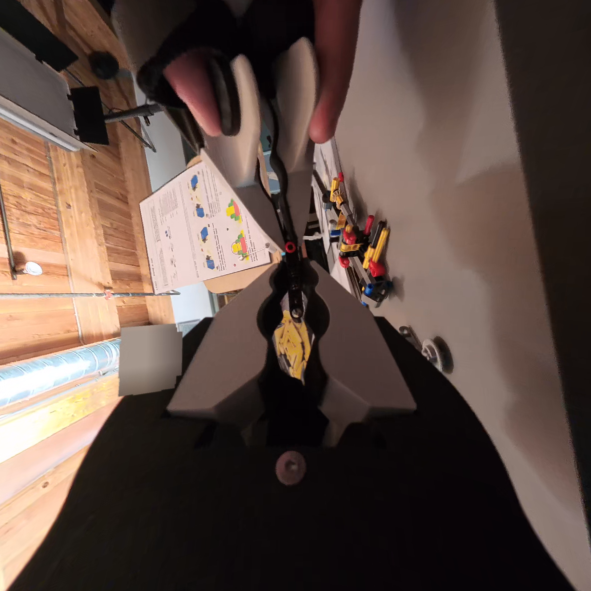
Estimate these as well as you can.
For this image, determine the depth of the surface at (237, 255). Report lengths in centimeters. Roughly 58.5 cm.
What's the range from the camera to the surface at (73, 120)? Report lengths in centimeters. It's roughly 70.8 cm from the lens.
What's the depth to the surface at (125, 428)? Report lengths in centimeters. 6.0 cm or so.
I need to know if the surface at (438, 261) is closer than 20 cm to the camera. yes
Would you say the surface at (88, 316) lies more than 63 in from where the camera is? yes
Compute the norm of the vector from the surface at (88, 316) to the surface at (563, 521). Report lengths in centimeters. About 368.0 cm.
